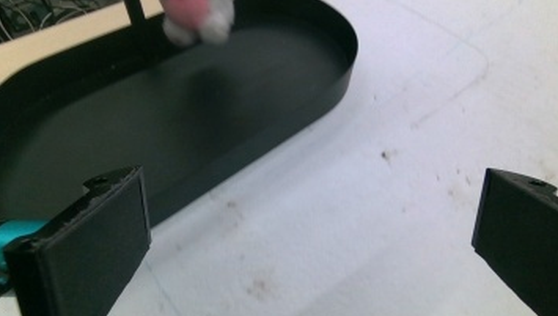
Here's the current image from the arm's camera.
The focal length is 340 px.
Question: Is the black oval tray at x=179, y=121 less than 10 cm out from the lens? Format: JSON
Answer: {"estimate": false}

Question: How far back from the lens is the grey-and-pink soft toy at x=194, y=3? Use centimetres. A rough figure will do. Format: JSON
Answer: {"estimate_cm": 23}

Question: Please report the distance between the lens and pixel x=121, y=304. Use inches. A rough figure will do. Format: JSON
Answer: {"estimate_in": 7}

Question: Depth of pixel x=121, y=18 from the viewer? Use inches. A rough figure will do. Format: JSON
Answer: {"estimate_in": 14}

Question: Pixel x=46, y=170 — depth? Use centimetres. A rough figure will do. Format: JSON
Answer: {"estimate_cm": 23}

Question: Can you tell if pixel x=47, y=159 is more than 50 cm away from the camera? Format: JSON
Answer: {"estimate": false}

